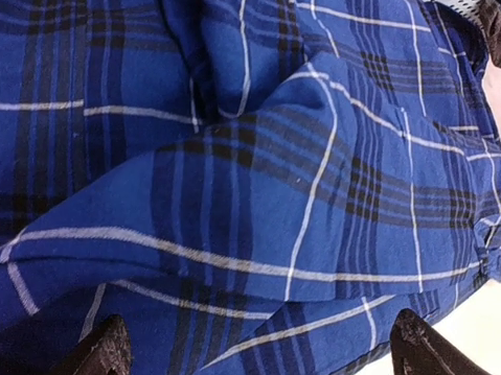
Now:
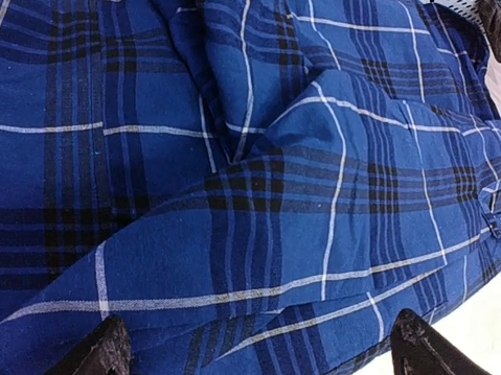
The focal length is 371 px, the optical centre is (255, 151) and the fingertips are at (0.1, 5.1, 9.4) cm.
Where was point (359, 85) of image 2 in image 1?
[355, 75]
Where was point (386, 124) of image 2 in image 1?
[378, 124]
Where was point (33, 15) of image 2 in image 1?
out of view
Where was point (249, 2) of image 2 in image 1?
out of view
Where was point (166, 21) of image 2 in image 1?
out of view
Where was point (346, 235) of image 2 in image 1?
[322, 227]
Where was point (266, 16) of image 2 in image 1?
out of view
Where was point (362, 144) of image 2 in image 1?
[352, 132]
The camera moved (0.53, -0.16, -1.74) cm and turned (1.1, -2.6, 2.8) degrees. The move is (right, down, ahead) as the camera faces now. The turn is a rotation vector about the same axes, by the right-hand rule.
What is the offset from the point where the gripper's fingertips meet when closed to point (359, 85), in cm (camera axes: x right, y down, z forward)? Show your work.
Match in image 1: (355, 75)
Lens distortion: too large to triangulate
Depth ≈ 24.9 cm
Right of the camera ≈ 7.3 cm
Down from the camera ≈ -4.6 cm
From the fingertips = (right, down, depth) − fingertips = (7.3, -4.6, 24.9) − (0.1, 5.1, 9.4) = (7.2, -9.7, 15.5) cm
Between the fingers? no
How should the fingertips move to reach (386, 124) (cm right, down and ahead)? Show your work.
Match in image 1: (378, 124)
Lens distortion: small
Corrected for the turn = (378, 124) rotated by (-1.1, 2.6, -2.8) degrees = (395, 124)
Disparity in x = 395 − 386 = 9 px, too small to triangulate
Depth ≈ 26.4 cm
Right of the camera ≈ 9.8 cm
Down from the camera ≈ -2.0 cm
From the fingertips = (right, down, depth) − fingertips = (9.8, -2.0, 26.4) − (0.1, 5.1, 9.4) = (9.7, -7.1, 17.0) cm
Between the fingers? no
